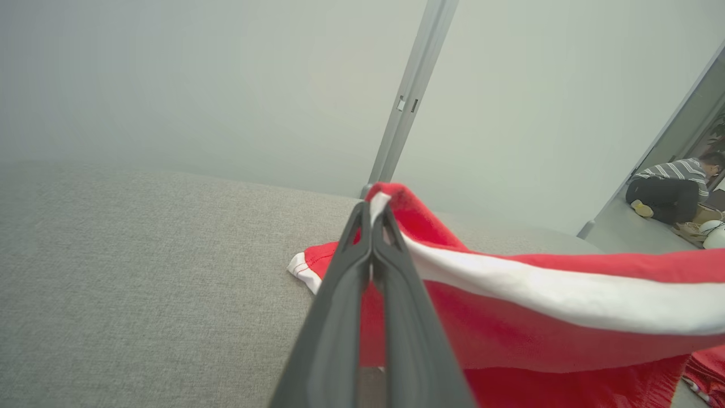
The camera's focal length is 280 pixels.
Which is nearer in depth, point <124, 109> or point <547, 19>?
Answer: point <124, 109>
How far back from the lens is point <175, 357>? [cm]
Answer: 17.3
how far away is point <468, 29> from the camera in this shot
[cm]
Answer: 62.4
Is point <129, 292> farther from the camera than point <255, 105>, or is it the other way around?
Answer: point <255, 105>
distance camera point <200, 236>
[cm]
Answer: 26.7
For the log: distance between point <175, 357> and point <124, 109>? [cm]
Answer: 59.6
